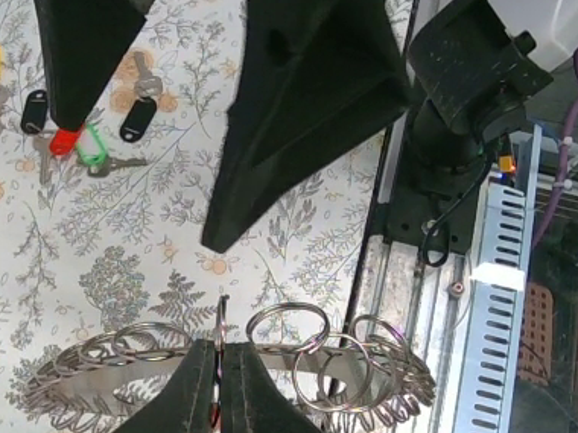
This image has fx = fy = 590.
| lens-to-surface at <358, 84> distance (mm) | 177 |
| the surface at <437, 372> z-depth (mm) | 457 |
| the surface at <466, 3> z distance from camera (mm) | 416 |
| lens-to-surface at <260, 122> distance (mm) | 160 |
